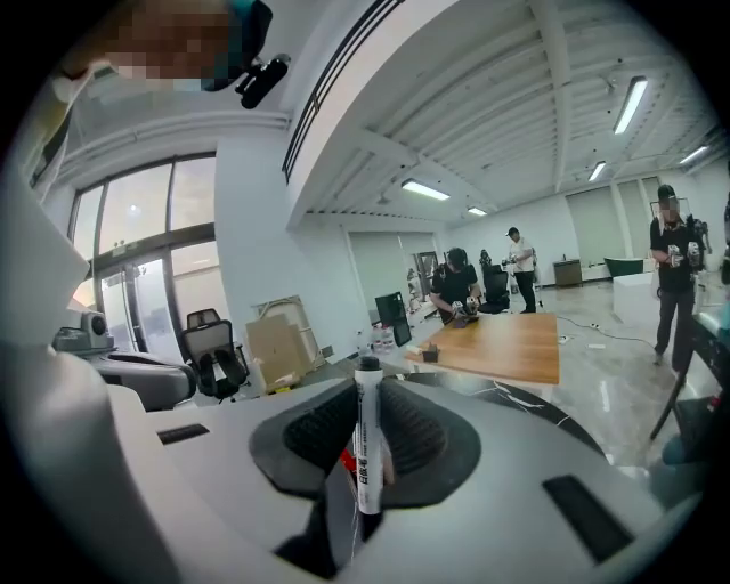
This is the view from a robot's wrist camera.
Which is at a greater distance from the camera, the point at (264,290) or the point at (499,234)?
the point at (499,234)

How far do you reckon the point at (472,178) is from the point at (499,234)?
8.4 feet

camera to the point at (475,146) distance pls
6.5 feet

